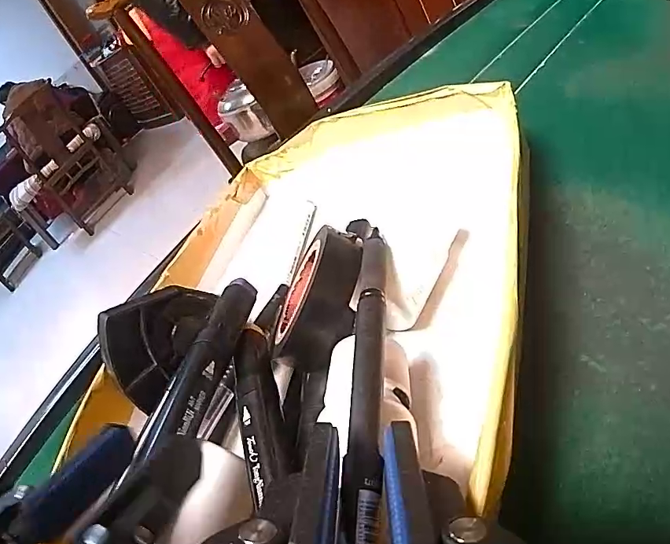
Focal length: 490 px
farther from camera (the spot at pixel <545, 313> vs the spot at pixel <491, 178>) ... spot at pixel <491, 178>
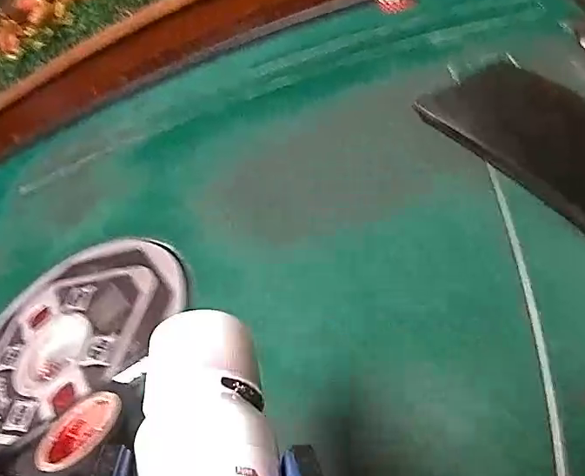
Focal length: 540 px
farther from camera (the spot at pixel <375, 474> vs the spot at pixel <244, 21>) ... spot at pixel <244, 21>
